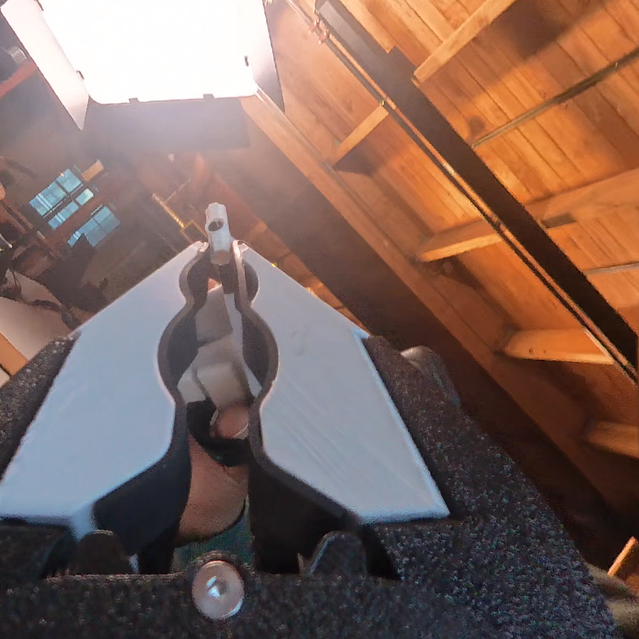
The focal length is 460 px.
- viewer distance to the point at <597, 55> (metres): 2.594
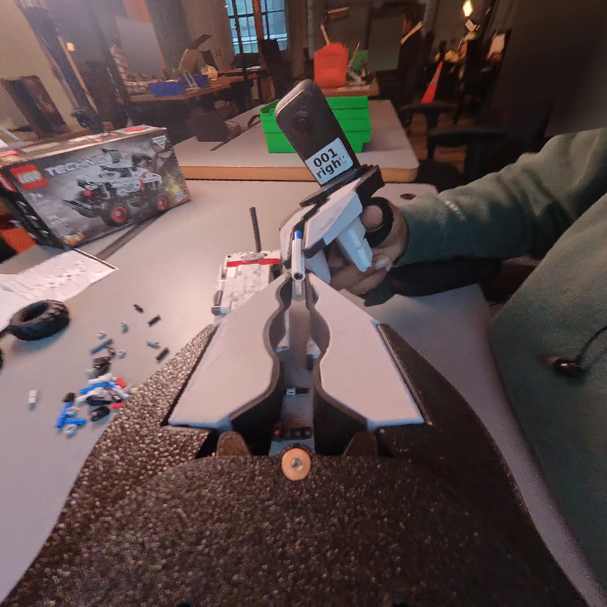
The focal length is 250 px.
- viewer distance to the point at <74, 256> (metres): 0.428
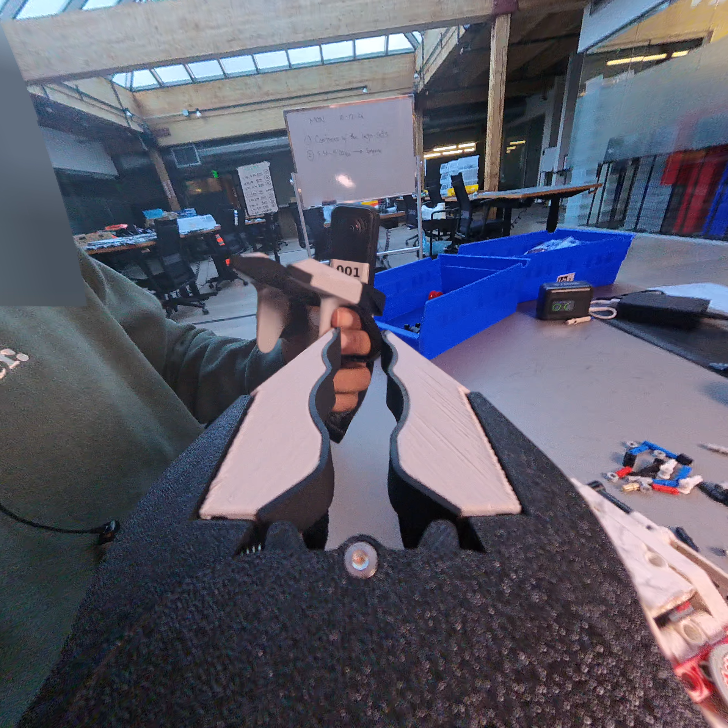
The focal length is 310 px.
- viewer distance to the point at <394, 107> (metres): 2.121
